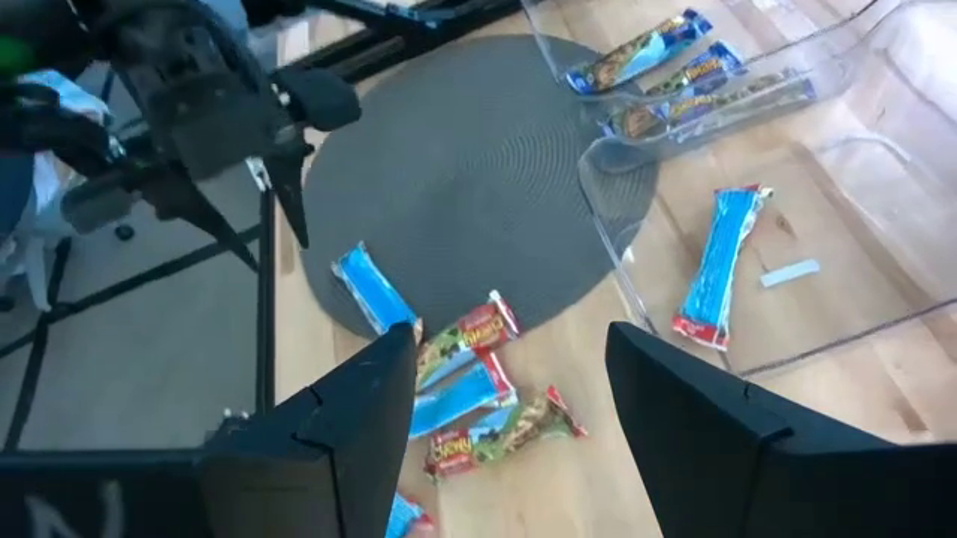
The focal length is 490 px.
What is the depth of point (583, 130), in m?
0.458
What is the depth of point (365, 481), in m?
0.072
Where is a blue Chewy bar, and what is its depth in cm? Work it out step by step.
Position in the image: (386, 311)
Edges: (362, 309), (392, 286)
Apparent span = √((392 − 362)² + (309 − 286)²) = 38 px
Real span ≈ 3.3 cm
Depth = focal length × real span ÷ apparent span = 490 × 3.3 ÷ 38 = 42.6 cm
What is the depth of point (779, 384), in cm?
31.8
